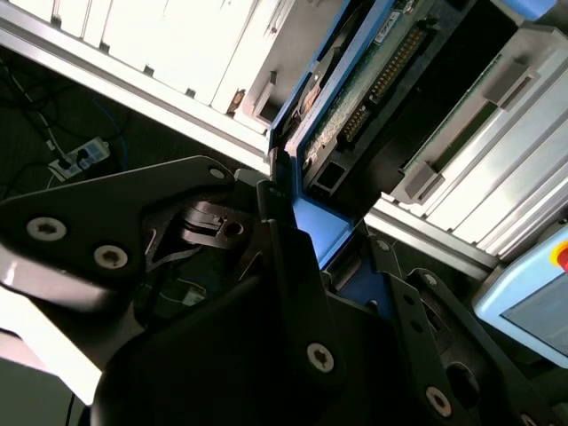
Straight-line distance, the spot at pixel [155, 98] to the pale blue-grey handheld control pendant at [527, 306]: 48.4 centimeters.
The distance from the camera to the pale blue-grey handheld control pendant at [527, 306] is 42.5 centimeters.
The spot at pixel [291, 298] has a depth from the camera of 7.4 centimeters.
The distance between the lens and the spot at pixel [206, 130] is 34.1 centimeters.
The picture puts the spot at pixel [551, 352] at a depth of 47.5 centimeters.
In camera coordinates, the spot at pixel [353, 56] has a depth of 13.8 centimeters.
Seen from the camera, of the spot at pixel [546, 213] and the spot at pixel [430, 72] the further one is the spot at pixel [546, 213].
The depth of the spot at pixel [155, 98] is 32.9 centimeters.
